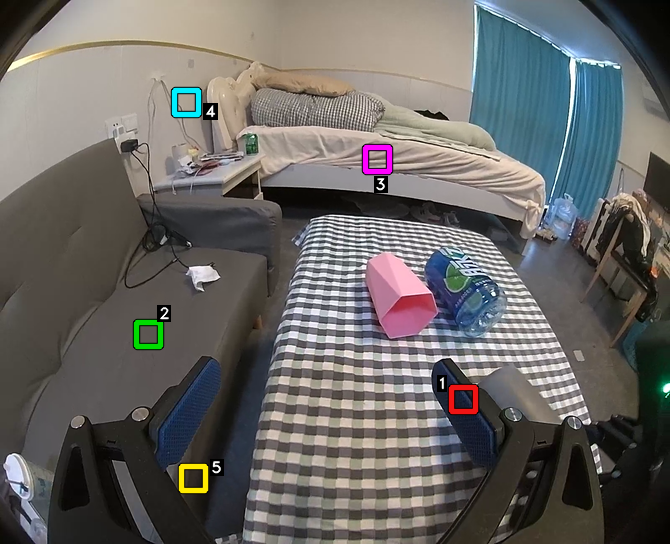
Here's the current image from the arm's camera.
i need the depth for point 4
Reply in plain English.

The z-distance from the camera to point 4 is 0.945 m.

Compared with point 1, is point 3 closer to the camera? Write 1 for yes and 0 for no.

0

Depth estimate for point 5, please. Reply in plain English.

The estimated depth of point 5 from the camera is 0.341 m.

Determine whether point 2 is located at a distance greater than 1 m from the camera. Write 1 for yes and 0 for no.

0

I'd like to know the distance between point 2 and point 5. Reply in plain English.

In the real scene, point 2 and point 5 are separated by 0.340 m, point to point.

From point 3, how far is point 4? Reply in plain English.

The real-world distance between point 3 and point 4 is approximately 1.099 m.

